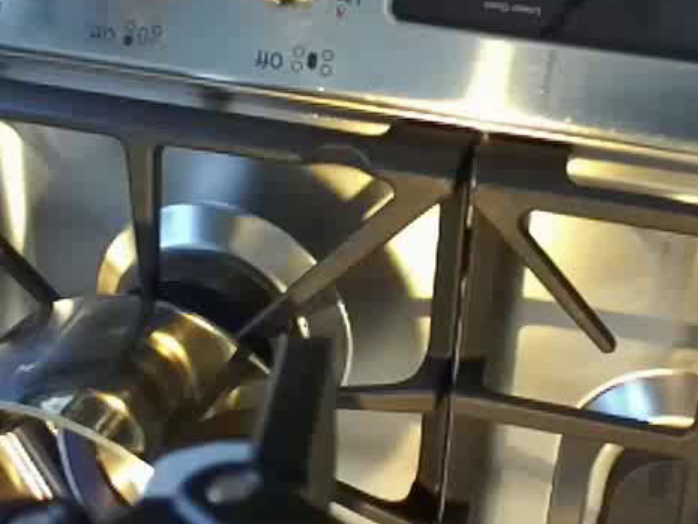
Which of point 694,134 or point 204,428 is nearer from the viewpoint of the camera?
point 694,134

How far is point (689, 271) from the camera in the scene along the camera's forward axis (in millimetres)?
428

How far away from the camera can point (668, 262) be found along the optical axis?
42.9 cm

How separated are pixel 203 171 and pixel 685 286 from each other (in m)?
0.207

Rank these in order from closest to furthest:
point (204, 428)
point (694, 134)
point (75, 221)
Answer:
point (694, 134) → point (204, 428) → point (75, 221)

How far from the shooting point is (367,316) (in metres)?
0.491

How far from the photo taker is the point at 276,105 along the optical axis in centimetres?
44.4

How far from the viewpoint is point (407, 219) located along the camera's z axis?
1.407 feet

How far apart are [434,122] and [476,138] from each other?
0.058 feet

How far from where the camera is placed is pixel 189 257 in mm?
494

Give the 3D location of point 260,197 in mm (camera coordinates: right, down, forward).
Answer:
(-38, -28, 480)

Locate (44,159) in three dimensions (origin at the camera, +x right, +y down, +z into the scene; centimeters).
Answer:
(-13.6, -4.6, 50.1)

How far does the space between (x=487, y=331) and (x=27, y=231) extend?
22.0cm

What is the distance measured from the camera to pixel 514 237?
422 millimetres

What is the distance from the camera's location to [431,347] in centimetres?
47.0

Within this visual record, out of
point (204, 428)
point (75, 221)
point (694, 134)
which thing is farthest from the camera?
point (75, 221)

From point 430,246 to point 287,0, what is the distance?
117mm

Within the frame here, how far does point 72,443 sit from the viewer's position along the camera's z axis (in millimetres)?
499

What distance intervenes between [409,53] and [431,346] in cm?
12.7

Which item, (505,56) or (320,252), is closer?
(505,56)

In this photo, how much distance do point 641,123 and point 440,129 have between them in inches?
3.06

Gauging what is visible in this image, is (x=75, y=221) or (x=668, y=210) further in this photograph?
(x=75, y=221)

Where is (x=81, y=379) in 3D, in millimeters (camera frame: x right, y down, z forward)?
(-99, 44, 417)
